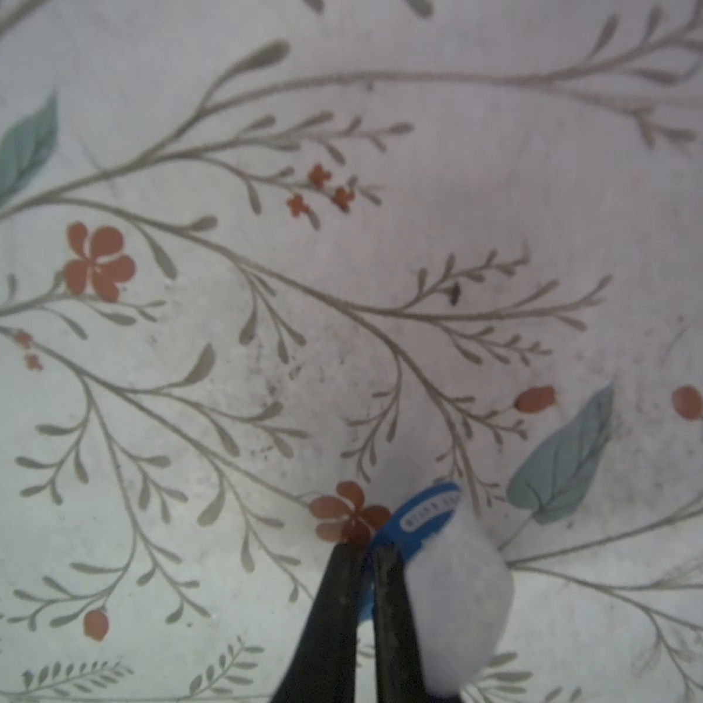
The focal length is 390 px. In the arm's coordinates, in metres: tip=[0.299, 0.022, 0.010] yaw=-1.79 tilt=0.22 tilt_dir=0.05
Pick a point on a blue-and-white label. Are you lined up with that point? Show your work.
Blue-and-white label: at (440, 566)
Spot straight below the gripper: (367, 568)
Error right in the picture ≈ 0.016 m
Error up in the picture ≈ 0.006 m
Picture right, in the arm's axes = (cos(yaw), sin(yaw)) = (cos(-1.79), sin(-1.79)) = (-0.217, -0.976)
Picture up, in the arm's axes = (-sin(yaw), cos(yaw)) = (0.976, -0.217)
Move = error right × picture right + error up × picture up = 0.016 × (-0.217, -0.976) + 0.006 × (0.976, -0.217) = (0.002, -0.017) m
Goal = tip + move = (0.299, 0.022) + (0.002, -0.017) = (0.301, 0.005) m
Length of the move = √(0.002² + (-0.017)²) = 0.017 m
Lined up (within 0.02 m)? 0.017 < 0.02, so yes
